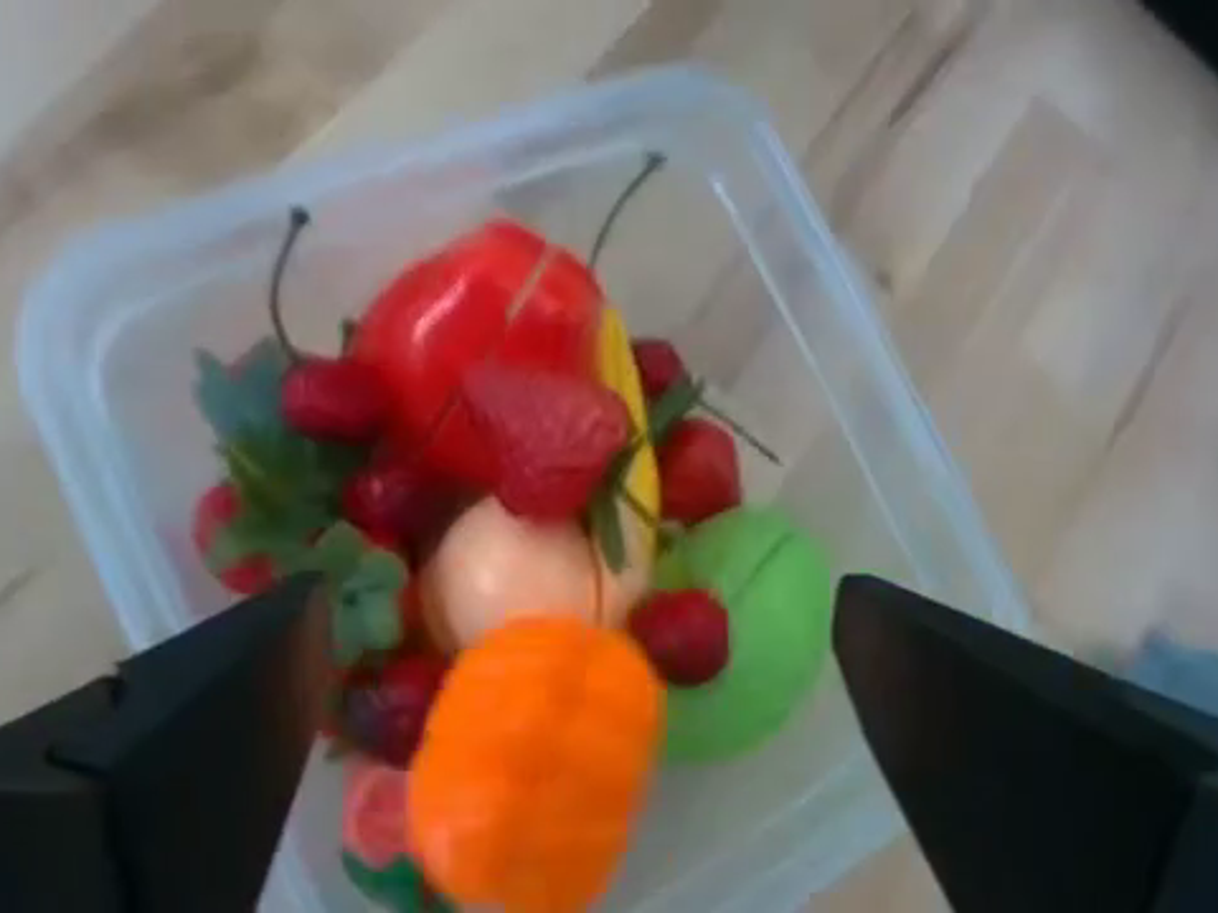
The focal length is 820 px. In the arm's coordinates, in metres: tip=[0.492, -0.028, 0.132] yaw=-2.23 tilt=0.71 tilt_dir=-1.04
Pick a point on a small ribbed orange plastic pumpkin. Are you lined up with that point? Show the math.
Small ribbed orange plastic pumpkin: at (531, 769)
Going straight down, the gripper lands at: (487, 640)
Error right in the picture ~ 0.006 m
Error up in the picture ~ -0.024 m
Picture right, in the arm's axes = (cos(yaw), sin(yaw)) = (cos(-2.23), sin(-2.23)) = (-0.612, -0.790)
Picture up, in the arm's axes = (-sin(yaw), cos(yaw)) = (0.790, -0.612)
Move = error right * picture right + error up * picture up = 0.006 * (-0.612, -0.790) + (-0.024) * (0.790, -0.612) = (-0.023, 0.010) m
Goal = tip + move = (0.492, -0.028) + (-0.023, 0.010) = (0.469, -0.018) m
Length of the move = sqrt((-0.023)**2 + 0.010**2) = 0.025 m
Lined up (within 0.02 m)? 0.025 >= 0.02, so no
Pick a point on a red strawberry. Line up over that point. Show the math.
Red strawberry: at (683, 620)
Going straight down, the gripper lands at: (487, 640)
Error right in the picture ~ 0.045 m
Error up in the picture ~ 0.006 m
Picture right, in the arm's axes = (cos(yaw), sin(yaw)) = (cos(-2.23), sin(-2.23)) = (-0.612, -0.790)
Picture up, in the arm's axes = (-sin(yaw), cos(yaw)) = (0.790, -0.612)
Move = error right * picture right + error up * picture up = 0.045 * (-0.612, -0.790) + 0.006 * (0.790, -0.612) = (-0.023, -0.039) m
Goal = tip + move = (0.492, -0.028) + (-0.023, -0.039) = (0.469, -0.067) m
Length of the move = sqrt((-0.023)**2 + (-0.039)**2) = 0.045 m
Lined up before moving (within 0.02 m)? 0.045 >= 0.02, so no
